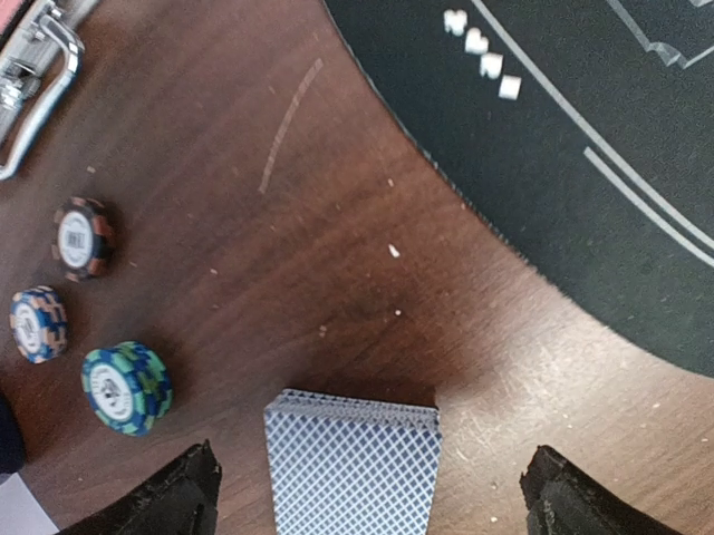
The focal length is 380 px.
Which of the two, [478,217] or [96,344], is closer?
[478,217]

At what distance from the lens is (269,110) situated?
13.0 cm

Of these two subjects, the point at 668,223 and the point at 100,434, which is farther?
the point at 100,434

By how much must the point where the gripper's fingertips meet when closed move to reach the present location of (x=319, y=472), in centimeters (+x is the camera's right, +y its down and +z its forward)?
(-1.9, 1.9, 3.4)

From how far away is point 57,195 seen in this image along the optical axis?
5.99 inches

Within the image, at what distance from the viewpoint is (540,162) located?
0.382 feet

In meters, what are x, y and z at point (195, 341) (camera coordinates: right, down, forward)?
(-0.072, 0.027, 0.147)

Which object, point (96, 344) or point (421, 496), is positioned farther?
point (96, 344)

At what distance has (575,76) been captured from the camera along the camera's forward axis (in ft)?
0.361

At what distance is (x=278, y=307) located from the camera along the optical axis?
5.48 inches

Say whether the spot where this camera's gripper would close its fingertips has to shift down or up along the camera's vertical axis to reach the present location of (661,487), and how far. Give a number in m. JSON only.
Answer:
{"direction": "down", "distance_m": 0.049}

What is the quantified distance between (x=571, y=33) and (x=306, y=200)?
12.1cm

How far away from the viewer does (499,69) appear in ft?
0.374

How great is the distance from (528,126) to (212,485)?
153mm

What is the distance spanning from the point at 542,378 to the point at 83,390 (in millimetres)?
230

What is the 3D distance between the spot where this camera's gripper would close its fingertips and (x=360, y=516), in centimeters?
5.2

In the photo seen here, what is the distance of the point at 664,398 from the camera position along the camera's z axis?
120 millimetres

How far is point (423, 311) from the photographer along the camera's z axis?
0.131 m

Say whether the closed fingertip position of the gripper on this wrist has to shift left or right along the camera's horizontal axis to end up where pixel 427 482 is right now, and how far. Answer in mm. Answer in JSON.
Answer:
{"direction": "right", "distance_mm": 21}

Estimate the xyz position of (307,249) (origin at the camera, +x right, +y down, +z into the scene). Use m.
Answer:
(-0.021, -0.011, 0.135)

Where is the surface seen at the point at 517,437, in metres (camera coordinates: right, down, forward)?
(0.059, 0.063, 0.132)

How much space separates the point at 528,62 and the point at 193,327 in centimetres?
16.7

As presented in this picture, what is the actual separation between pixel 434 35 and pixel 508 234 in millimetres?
78

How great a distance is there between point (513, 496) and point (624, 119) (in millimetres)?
158

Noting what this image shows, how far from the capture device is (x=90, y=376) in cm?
13.5
